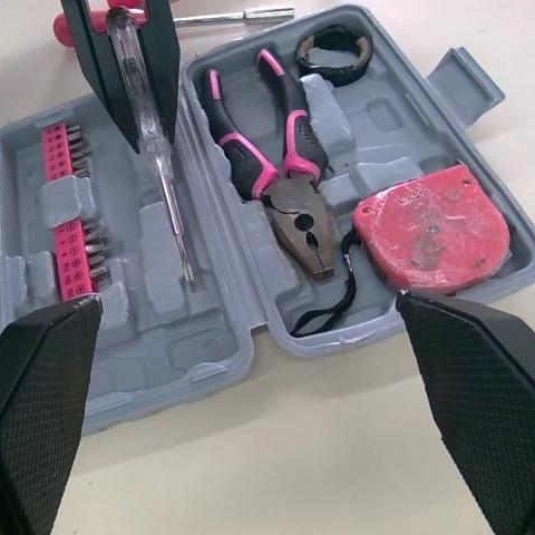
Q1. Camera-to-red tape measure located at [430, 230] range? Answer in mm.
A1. ~188 mm

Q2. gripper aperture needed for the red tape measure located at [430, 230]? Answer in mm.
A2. ~57 mm

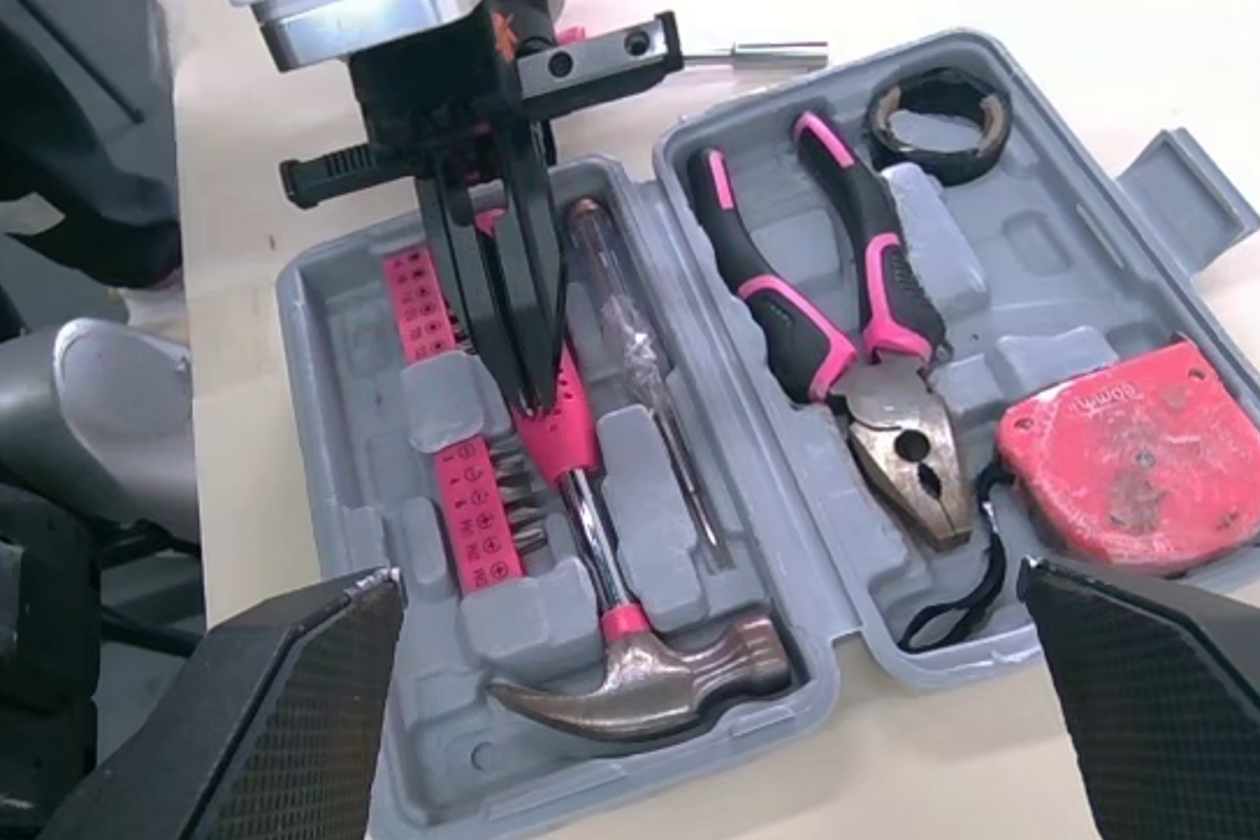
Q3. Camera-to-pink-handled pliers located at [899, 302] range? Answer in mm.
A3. ~251 mm

